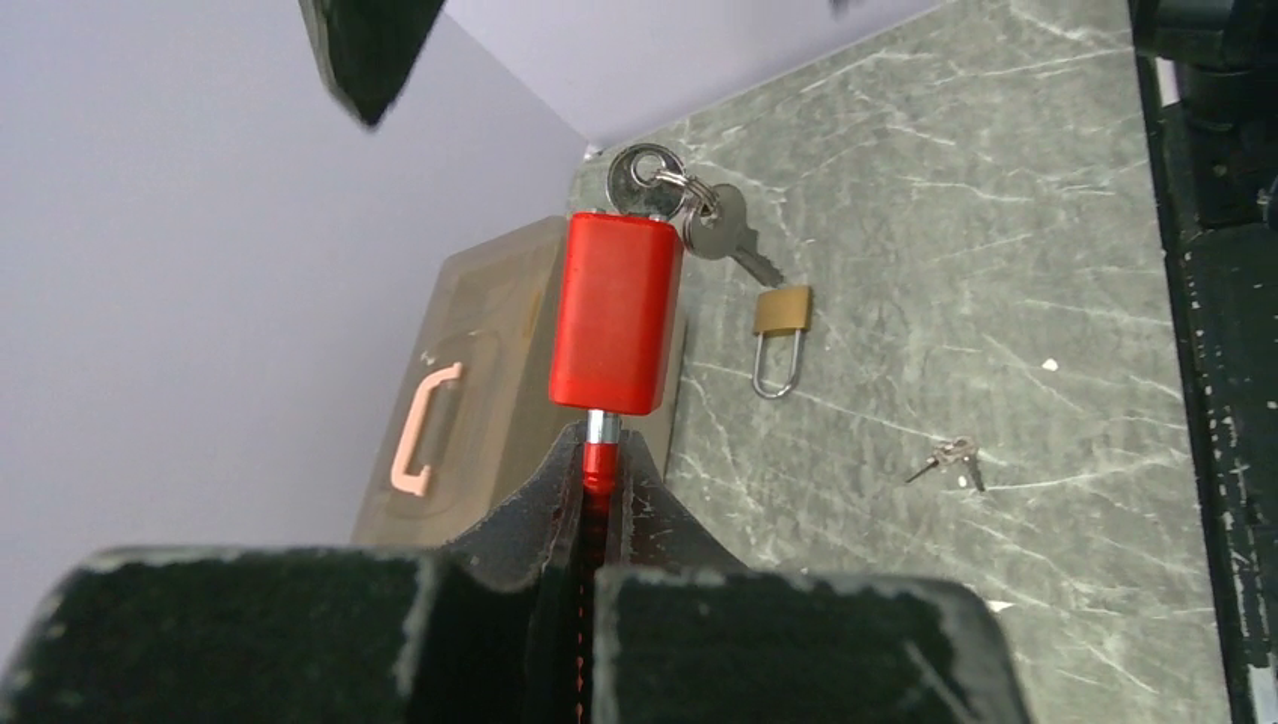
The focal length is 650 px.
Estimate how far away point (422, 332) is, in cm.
66.5
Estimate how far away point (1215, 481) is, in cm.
39.0
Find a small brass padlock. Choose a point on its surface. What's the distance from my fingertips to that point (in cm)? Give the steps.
Where the fingertips would meet: at (610, 442), depth ≈ 14.9 cm
Small brass padlock: at (782, 312), depth ≈ 63.6 cm
Forward = object depth - fingertip depth = 63.6 - 14.9 = 48.7 cm
Right of the fingertips ≈ 14.8 cm
Down from the fingertips ≈ -6.9 cm
Total distance = √(forward² + right² + down²) = √(48.7² + 14.8² + (-6.9)²) = 51.4 cm
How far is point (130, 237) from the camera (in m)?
0.593
